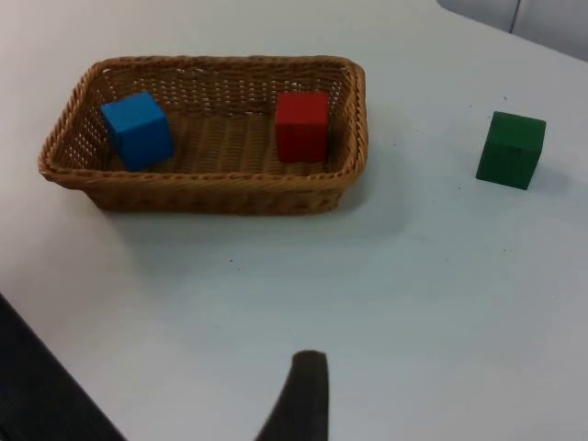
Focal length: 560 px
The depth of the basket located at 217,101 is 621 mm.
The longest visible dimension of the basket located at 217,101 is 293 mm.
The real-world width of the blue cube located at 138,124 is close to 58 mm.
The width across the green cube located at 513,147 works out to 50 mm.
To grasp the red cube located at 300,112, the gripper must open about 49 mm.
